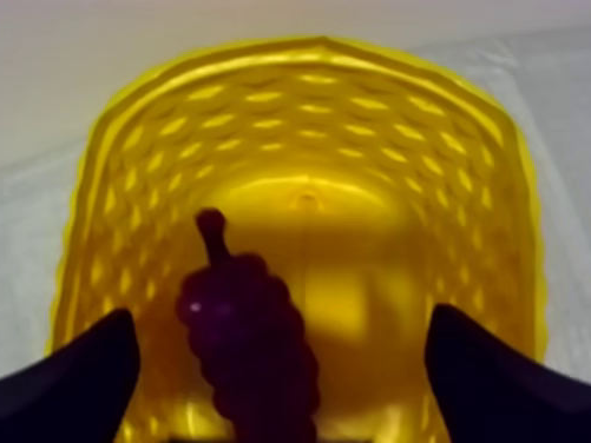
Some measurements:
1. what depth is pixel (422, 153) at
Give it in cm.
22.7 centimeters
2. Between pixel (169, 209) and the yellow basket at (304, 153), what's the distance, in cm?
8.2 centimeters
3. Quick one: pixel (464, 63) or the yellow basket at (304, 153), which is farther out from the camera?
Pixel (464, 63)
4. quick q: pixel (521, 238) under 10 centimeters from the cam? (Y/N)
N
